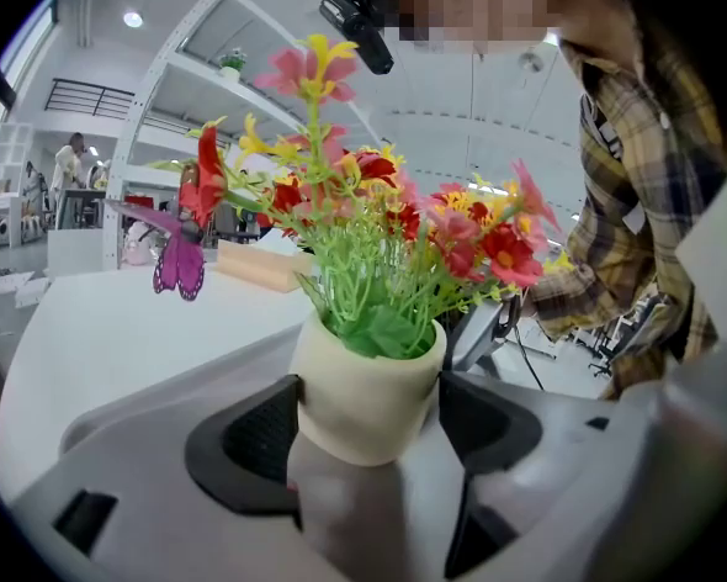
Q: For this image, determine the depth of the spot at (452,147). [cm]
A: 241.7 centimetres from the camera.
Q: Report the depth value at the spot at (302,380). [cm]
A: 7.9 centimetres or so.
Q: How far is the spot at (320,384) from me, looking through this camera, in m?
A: Maybe 0.073 metres.
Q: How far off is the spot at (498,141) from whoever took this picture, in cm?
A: The camera is 175.0 centimetres from the spot at (498,141).
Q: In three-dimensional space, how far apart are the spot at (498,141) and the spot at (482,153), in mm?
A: I'd say 615 millimetres.
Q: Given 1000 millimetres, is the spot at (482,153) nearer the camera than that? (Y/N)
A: N
